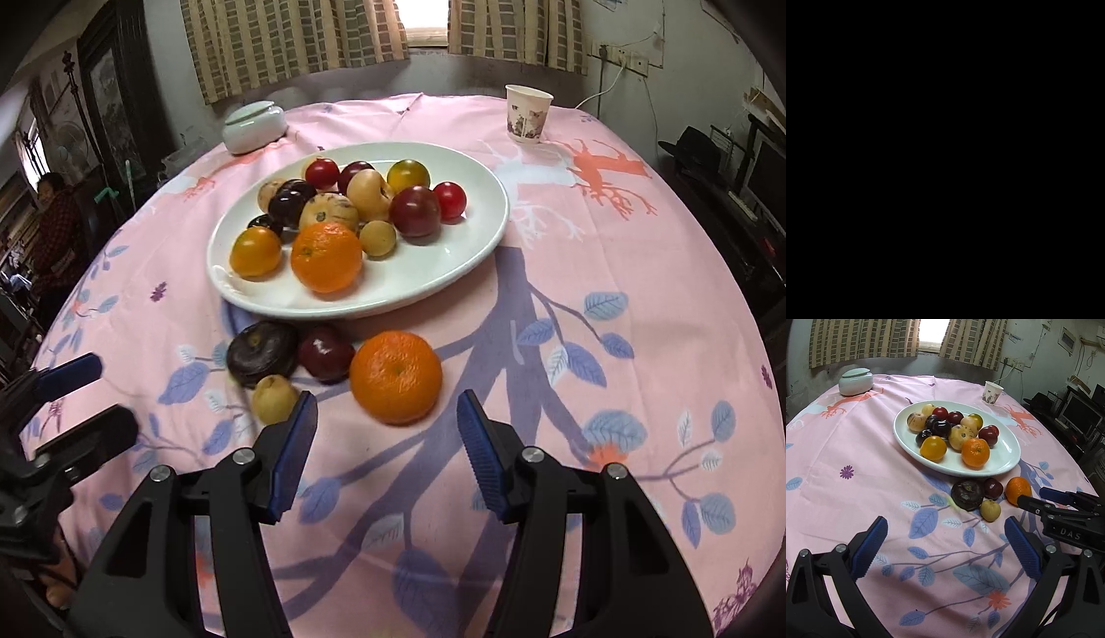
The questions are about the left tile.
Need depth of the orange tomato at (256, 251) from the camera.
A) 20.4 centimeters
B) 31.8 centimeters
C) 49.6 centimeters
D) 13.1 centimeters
A
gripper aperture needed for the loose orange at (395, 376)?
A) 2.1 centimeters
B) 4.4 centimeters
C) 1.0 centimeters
B
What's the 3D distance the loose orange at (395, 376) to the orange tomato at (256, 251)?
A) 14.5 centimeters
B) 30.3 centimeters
A
